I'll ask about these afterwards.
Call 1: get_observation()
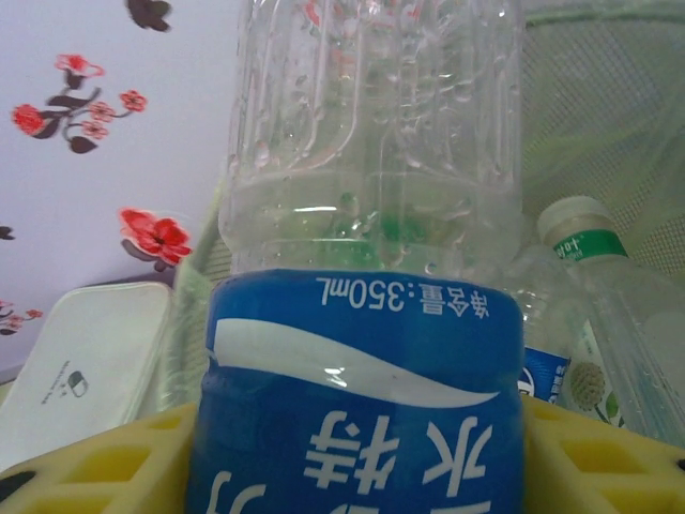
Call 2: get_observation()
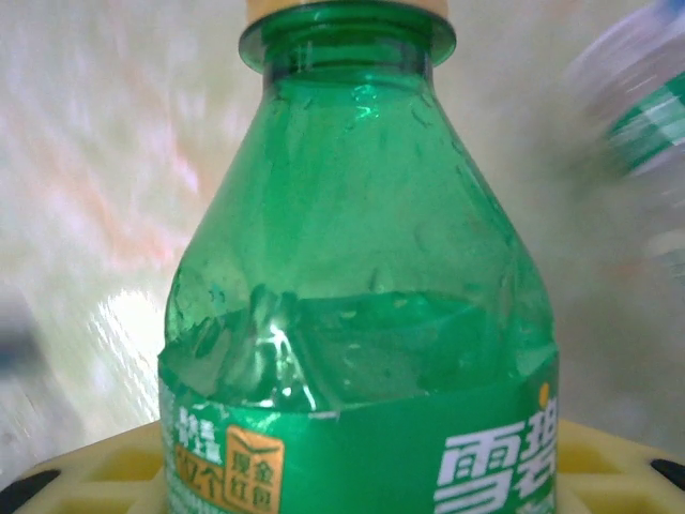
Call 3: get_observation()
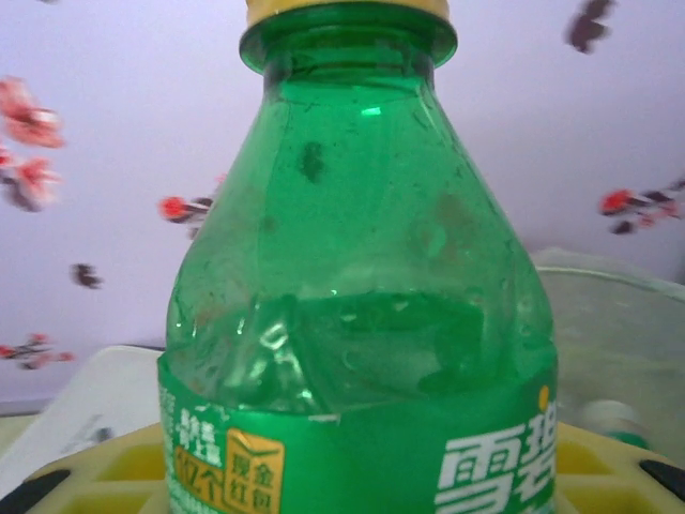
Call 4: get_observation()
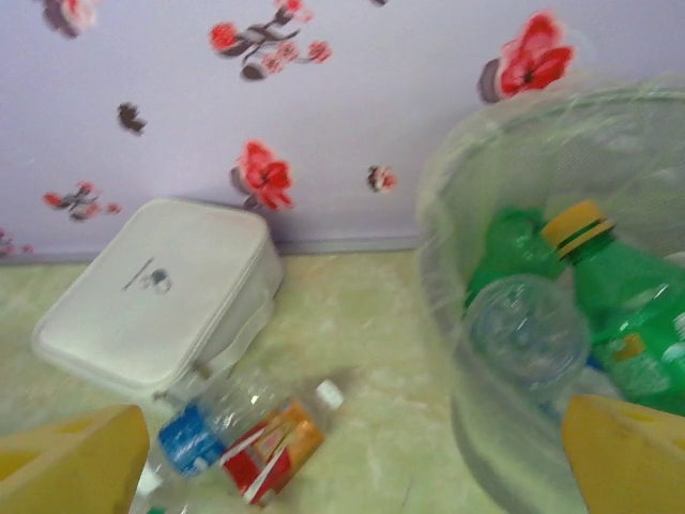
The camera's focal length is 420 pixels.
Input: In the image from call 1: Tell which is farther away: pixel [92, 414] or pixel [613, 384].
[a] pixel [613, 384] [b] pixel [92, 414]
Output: [b]
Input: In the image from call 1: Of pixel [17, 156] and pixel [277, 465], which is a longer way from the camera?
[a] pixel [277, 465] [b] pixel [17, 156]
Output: [b]
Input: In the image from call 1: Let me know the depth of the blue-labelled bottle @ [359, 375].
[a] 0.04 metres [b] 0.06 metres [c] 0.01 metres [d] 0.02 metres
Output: [b]
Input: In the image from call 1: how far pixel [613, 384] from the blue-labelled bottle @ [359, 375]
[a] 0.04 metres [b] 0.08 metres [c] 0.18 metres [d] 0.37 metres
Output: [c]
